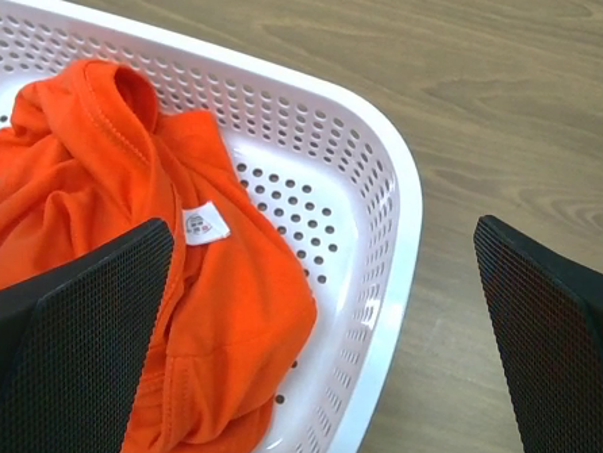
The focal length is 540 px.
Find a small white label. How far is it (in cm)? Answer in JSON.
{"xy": [206, 227], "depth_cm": 29.3}
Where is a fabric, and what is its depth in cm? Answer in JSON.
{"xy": [88, 162], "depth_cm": 30.2}
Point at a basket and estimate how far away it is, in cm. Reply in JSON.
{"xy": [323, 162], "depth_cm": 35.6}
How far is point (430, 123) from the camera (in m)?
0.381
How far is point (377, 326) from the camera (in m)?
0.253
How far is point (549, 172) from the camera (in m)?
0.367
